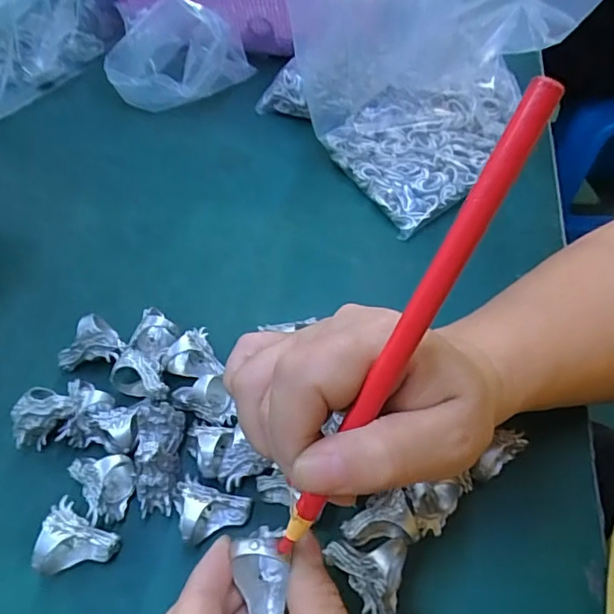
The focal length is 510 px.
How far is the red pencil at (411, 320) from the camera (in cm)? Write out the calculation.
Opposite edges: (550, 79), (292, 546)
Actual size across the view ≈ 16.6 cm
Apparent size = sqrt((550 - 292)^2 + (546 - 79)^2) = 534 px
Distance from the camera = focal length * actual size / apparent size = 510 * 16.6 / 534 = 15.9 cm
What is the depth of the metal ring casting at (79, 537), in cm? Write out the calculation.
Opposite edges: (51, 507), (114, 555)
Actual size across the view ≈ 3.9 cm
Apparent size = sqrt((114 - 51)^2 + (555 - 507)^2) = 79 px
Distance from the camera = focal length * actual size / apparent size = 510 * 3.9 / 79 = 25.2 cm
